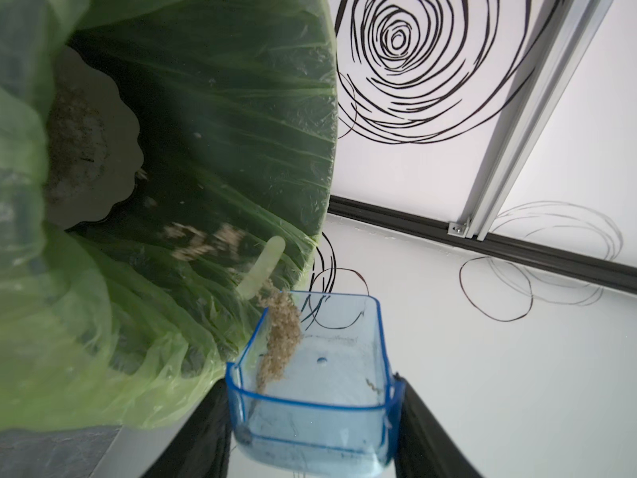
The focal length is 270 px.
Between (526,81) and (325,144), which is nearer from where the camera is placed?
(325,144)

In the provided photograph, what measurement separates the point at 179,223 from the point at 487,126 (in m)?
0.42

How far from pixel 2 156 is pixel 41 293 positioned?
0.100ft

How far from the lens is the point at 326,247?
58.6cm

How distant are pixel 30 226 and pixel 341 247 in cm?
53.7

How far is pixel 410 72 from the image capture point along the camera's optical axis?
0.38m

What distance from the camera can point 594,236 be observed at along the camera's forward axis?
44.4 centimetres

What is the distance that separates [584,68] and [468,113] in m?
0.12

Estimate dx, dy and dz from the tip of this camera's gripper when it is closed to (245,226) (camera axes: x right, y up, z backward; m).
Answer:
(-0.062, 0.061, -0.137)

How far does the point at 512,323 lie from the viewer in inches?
17.82

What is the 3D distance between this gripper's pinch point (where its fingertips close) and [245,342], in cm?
7.7

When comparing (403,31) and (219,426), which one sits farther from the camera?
(403,31)

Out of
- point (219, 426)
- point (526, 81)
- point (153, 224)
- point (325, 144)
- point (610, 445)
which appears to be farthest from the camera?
point (610, 445)

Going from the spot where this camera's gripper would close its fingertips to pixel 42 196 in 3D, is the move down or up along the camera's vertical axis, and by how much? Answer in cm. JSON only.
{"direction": "up", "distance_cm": 6.0}

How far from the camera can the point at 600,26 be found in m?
0.28

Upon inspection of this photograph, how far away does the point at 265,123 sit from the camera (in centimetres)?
21.7

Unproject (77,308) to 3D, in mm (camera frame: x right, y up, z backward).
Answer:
(-66, -18, -71)

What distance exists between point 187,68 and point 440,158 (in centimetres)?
39.6

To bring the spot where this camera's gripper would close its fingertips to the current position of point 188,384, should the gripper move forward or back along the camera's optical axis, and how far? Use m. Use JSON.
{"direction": "forward", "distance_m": 0.022}

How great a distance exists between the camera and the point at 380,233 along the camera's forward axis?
0.59 metres

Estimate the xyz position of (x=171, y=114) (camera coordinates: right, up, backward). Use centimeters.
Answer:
(-13.6, 10.7, -24.2)

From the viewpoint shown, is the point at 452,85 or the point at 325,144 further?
the point at 452,85

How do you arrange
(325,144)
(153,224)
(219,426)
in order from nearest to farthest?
(219,426)
(325,144)
(153,224)

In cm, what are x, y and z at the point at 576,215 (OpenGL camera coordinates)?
(40.4, 3.5, -43.0)

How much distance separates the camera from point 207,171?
252 millimetres

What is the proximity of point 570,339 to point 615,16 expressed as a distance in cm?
39.9

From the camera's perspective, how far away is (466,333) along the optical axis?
45.2 centimetres
